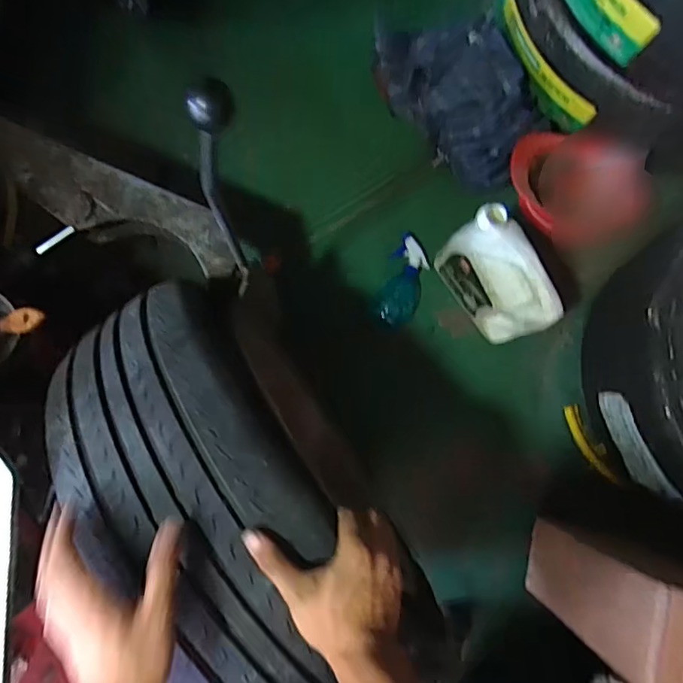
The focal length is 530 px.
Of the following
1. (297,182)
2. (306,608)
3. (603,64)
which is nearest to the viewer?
(306,608)

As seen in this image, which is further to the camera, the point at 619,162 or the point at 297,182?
the point at 297,182

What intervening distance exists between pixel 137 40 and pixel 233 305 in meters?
0.700

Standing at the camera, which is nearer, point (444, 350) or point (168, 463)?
point (168, 463)

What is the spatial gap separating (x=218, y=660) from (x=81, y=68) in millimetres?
1243

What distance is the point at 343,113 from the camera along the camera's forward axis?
1.163 metres

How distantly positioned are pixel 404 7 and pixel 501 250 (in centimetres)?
58.1

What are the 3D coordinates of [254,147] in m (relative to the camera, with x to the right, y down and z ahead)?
(-0.191, -0.428, 1.163)

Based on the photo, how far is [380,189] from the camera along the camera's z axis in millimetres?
1130

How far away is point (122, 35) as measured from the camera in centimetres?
106.8

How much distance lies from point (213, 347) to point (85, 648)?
0.285m

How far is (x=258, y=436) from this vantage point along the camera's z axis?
0.497 m

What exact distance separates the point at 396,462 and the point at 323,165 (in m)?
0.663

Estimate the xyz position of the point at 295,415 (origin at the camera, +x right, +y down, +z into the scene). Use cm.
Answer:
(-8.4, 13.4, 95.8)

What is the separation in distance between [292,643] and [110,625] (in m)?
0.164

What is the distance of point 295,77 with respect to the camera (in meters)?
1.154

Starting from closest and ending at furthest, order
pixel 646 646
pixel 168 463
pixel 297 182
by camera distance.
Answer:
1. pixel 168 463
2. pixel 646 646
3. pixel 297 182

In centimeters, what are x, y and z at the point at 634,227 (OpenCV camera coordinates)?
(53.9, -21.0, 97.1)

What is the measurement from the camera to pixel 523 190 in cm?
100.7

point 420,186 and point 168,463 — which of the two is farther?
point 420,186

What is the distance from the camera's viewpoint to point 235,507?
472 millimetres

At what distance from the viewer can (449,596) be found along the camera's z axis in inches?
41.91

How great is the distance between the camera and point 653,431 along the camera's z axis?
2.890 ft
